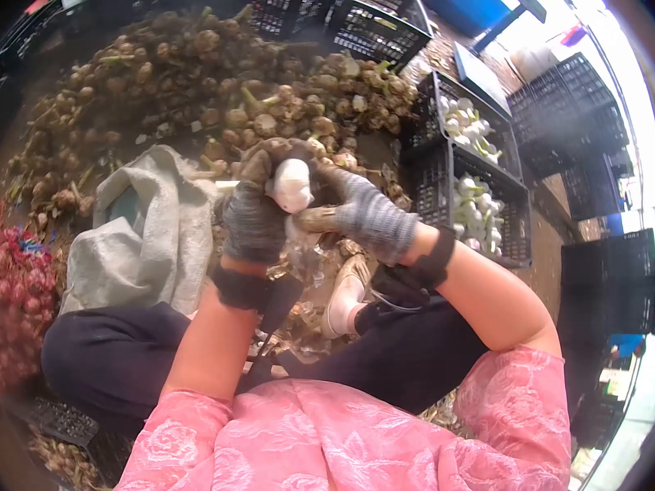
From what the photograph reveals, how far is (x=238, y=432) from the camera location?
184 mm

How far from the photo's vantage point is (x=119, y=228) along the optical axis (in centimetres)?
41.9

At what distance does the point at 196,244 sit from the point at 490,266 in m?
0.50

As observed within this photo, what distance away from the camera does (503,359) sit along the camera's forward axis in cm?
21.1

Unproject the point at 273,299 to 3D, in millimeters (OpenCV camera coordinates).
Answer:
(-59, 59, 269)

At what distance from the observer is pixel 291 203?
0.779ft

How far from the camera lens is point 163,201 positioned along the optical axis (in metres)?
0.44

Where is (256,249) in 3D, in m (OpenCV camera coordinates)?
(-0.070, 0.004, 0.244)

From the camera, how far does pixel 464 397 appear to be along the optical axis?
276mm

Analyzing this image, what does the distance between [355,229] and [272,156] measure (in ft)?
0.34

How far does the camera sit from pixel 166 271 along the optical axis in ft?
1.42

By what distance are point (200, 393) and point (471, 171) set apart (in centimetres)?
84.0

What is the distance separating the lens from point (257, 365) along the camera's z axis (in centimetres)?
39.2

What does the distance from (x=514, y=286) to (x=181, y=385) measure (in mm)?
377

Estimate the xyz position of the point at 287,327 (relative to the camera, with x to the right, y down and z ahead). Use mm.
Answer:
(-96, 199, 585)

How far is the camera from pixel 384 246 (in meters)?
0.23

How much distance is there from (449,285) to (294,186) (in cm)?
17.8
